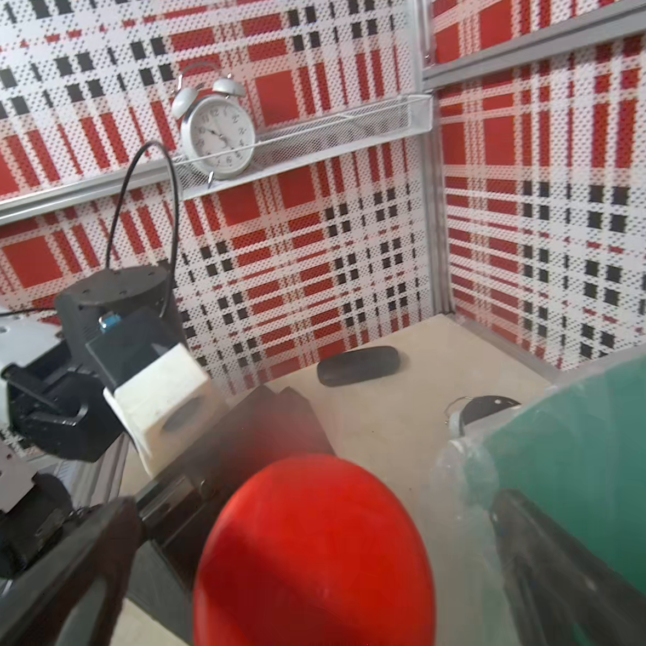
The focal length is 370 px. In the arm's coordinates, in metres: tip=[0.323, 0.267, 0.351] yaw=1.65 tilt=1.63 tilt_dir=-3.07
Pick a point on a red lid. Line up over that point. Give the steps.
Red lid: at (311, 556)
Going straight down, the gripper lands at: (313, 526)
Offset right in the image ~ 0.000 m
Offset up in the image ~ -0.006 m
Image right, in the arm's axes = (cos(yaw), sin(yaw)) = (cos(1.65), sin(1.65)) = (-0.079, 0.997)
Image up, in the arm's axes = (-sin(yaw), cos(yaw)) = (-0.997, -0.079)
Move = offset right * image right + offset up * image up = 0.000 * (-0.079, 0.997) + (-0.006) * (-0.997, -0.079) = (0.006, 0.000) m
Target = tip + move = (0.323, 0.267) + (0.006, 0.000) = (0.329, 0.267) m
Length of the move = sqrt(0.006**2 + 0.000**2) = 0.006 m
Already lined up (within 0.02 m)? 0.006 < 0.02, so yes
